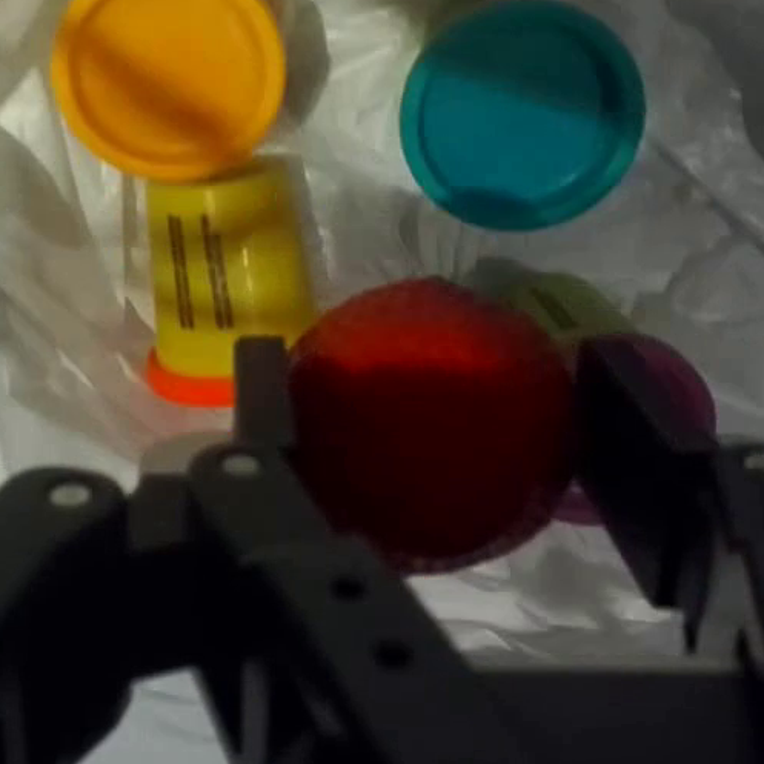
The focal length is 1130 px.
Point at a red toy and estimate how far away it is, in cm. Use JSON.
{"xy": [429, 375], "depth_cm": 16.6}
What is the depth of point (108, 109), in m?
0.251
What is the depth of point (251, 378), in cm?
15.1
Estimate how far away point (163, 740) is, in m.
0.408
